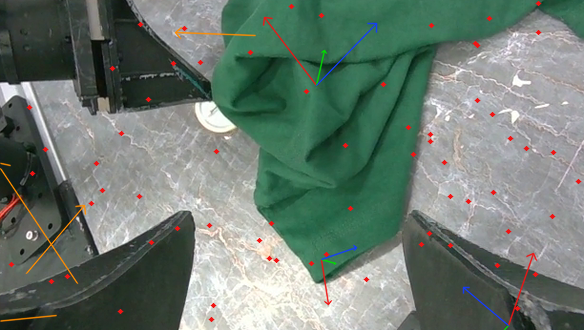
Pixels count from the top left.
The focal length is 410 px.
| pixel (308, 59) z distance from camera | 28.5 cm |
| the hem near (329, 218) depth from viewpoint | 28.6 cm |
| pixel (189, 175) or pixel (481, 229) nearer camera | Pixel (481, 229) |
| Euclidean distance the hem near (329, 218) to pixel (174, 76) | 16.1 cm |
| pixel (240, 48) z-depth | 27.7 cm |
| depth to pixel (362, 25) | 28.6 cm |
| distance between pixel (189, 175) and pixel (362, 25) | 19.0 cm |
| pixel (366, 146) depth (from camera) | 28.0 cm |
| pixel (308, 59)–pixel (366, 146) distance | 7.2 cm |
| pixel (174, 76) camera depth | 32.0 cm |
